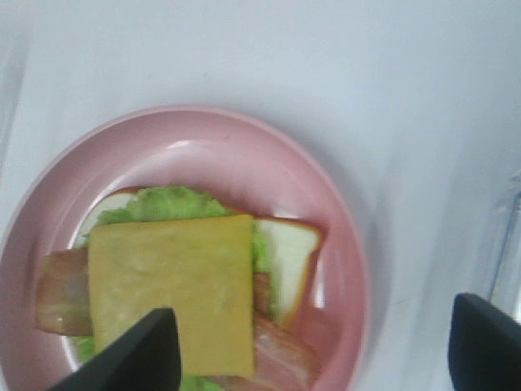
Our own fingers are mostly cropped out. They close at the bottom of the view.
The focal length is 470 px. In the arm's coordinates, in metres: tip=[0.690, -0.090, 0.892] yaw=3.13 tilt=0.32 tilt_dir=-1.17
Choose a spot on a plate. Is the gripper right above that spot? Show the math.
Plate: at (223, 152)
Spot straight below the gripper: (342, 265)
Gap right in the image ≈ -0.069 m
Gap up in the image ≈ 0.061 m
Image right, in the arm's axes = (cos(yaw), sin(yaw)) = (cos(3.13), sin(3.13)) = (-1.000, 0.012)
Image up, in the arm's axes = (-sin(yaw), cos(yaw)) = (-0.012, -1.000)
Move = gap right · image right + gap up · image up = -0.069 · (-1.000, 0.012) + 0.061 · (-0.012, -1.000) = (0.068, -0.062) m
Goal = tip + move = (0.690, -0.090) + (0.068, -0.062) = (0.758, -0.152) m
Length of the move = √(0.068² + (-0.062)²) = 0.092 m
Lined up (within 0.02 m)? 0.092 ≥ 0.02, so no
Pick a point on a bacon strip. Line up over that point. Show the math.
Bacon strip: at (287, 374)
Spot straight below the gripper: (342, 265)
Gap right in the image ≈ -0.026 m
Gap up in the image ≈ -0.052 m
Image right, in the arm's axes = (cos(yaw), sin(yaw)) = (cos(3.13), sin(3.13)) = (-1.000, 0.012)
Image up, in the arm's axes = (-sin(yaw), cos(yaw)) = (-0.012, -1.000)
Move = gap right · image right + gap up · image up = -0.026 · (-1.000, 0.012) + (-0.052) · (-0.012, -1.000) = (0.027, 0.052) m
Goal = tip + move = (0.690, -0.090) + (0.027, 0.052) = (0.717, -0.038) m
Length of the move = √(0.027² + 0.052²) = 0.059 m
Already lined up (within 0.02 m)? 0.059 ≥ 0.02, so no
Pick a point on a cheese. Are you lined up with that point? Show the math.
Cheese: at (189, 266)
Spot straight below the gripper: (342, 265)
Gap right in the image ≈ -0.078 m
Gap up in the image ≈ 0.000 m
Image right, in the arm's axes = (cos(yaw), sin(yaw)) = (cos(3.13), sin(3.13)) = (-1.000, 0.012)
Image up, in the arm's axes = (-sin(yaw), cos(yaw)) = (-0.012, -1.000)
Move = gap right · image right + gap up · image up = -0.078 · (-1.000, 0.012) + 0.000 · (-0.012, -1.000) = (0.078, -0.001) m
Goal = tip + move = (0.690, -0.090) + (0.078, -0.001) = (0.768, -0.091) m
Length of the move = √(0.078² + (-0.001)²) = 0.078 m
Lined up (within 0.02 m)? 0.078 ≥ 0.02, so no
